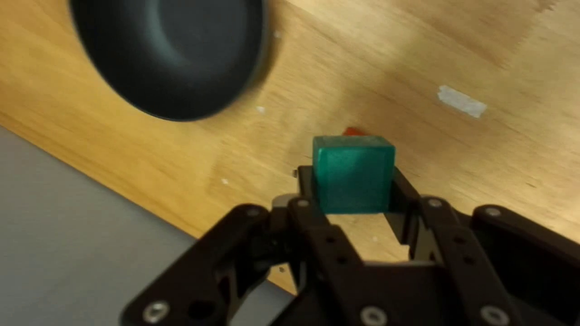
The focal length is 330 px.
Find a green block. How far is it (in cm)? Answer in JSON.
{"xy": [355, 178], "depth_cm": 14.9}
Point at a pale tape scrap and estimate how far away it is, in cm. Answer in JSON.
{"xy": [462, 102], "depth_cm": 28.3}
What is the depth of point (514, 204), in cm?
30.3
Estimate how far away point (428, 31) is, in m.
0.270
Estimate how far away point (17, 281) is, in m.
0.303
